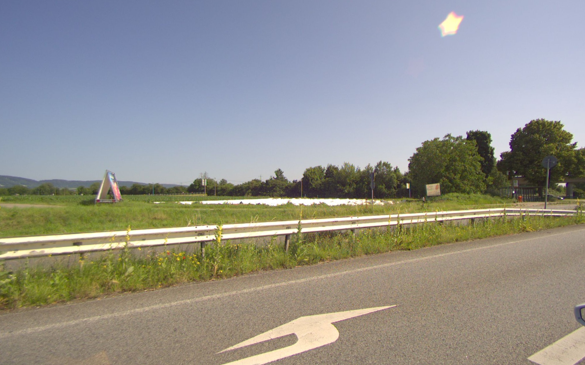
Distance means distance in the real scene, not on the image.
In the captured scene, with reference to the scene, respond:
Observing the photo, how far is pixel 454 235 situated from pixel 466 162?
4396cm

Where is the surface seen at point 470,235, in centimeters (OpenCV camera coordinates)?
(544, 158, 934)

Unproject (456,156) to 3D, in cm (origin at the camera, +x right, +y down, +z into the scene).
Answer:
(2458, -372, 4589)

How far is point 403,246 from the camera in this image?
24.8 ft

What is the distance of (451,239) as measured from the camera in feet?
28.5

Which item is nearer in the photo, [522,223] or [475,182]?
[522,223]

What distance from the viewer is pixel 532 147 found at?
53.4 metres

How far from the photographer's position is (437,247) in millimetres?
7423

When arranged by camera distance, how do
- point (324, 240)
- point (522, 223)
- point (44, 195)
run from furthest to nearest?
point (44, 195) → point (522, 223) → point (324, 240)

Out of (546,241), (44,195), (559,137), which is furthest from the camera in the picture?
(559,137)

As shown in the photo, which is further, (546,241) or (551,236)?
(551,236)

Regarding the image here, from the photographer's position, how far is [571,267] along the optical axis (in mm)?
5726

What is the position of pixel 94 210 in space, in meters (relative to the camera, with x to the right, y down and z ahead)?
(-10.83, 1.49, 16.68)

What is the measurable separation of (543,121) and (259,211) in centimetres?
5904

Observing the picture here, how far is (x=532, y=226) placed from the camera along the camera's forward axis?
1156 cm

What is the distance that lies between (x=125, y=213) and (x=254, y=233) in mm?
13549

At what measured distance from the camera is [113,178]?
25.1 metres

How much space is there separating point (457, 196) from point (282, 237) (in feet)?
130

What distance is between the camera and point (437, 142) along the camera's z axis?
165 ft

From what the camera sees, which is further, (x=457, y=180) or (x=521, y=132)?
(x=521, y=132)

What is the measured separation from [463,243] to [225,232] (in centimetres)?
611

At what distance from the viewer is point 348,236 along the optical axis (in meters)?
7.75

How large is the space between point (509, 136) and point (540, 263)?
217 ft
